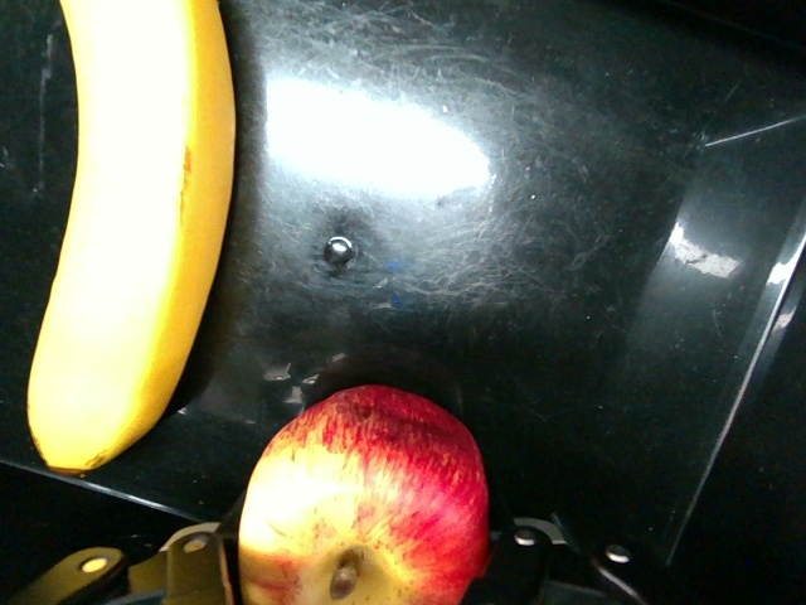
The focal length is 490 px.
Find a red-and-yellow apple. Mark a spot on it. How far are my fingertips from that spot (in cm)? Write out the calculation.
Where the fingertips would meet: at (376, 492), depth ≈ 16.4 cm
Red-and-yellow apple: at (365, 504), depth ≈ 11.0 cm
Ahead = object depth − fingertip depth = 11.0 − 16.4 = -5.4 cm
Right of the fingertips ≈ 0.1 cm
Down from the fingertips ≈ -1.8 cm
Straight-line distance = √(ahead² + right² + down²) = √((-5.4)² + 0.1² + (-1.8)²) = 5.7 cm
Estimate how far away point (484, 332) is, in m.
0.170
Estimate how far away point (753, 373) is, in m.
0.170
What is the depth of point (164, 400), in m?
0.151
